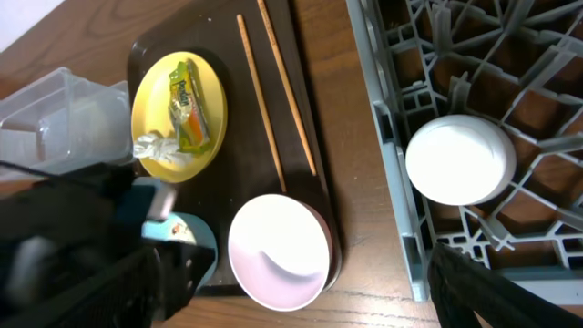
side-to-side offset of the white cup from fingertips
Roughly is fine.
11 cm to the right
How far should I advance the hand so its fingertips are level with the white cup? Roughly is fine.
approx. 10 cm
